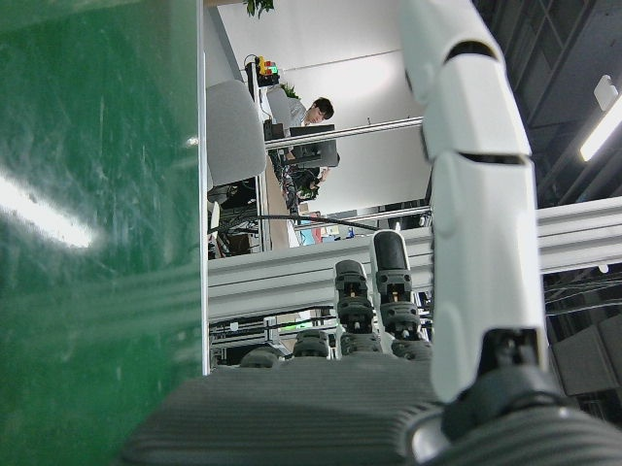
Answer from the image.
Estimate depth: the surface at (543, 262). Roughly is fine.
18 inches
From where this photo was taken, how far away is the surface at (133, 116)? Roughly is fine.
9 inches
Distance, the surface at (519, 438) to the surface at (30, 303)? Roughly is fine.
5 inches
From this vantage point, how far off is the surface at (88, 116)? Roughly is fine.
7 inches
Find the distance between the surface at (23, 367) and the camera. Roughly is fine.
5 inches
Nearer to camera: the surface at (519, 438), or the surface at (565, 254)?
the surface at (519, 438)
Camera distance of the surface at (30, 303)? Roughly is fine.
5 inches
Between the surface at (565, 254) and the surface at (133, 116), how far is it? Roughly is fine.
16 inches
